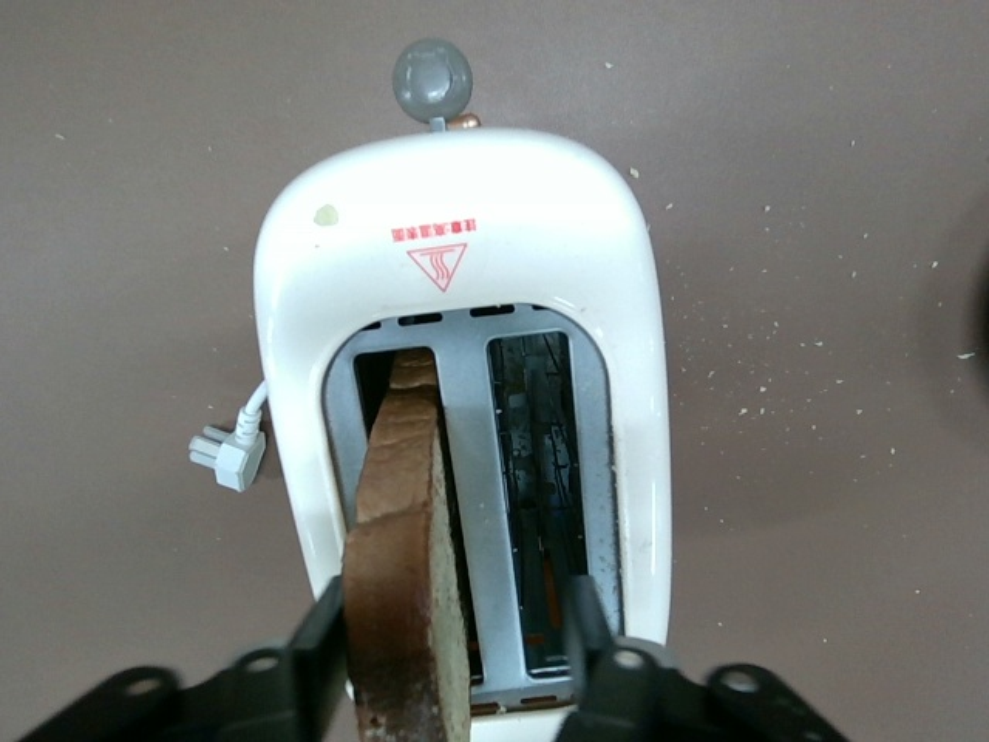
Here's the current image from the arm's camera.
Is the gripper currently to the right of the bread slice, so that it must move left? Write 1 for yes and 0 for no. 1
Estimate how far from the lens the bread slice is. 13.6 centimeters
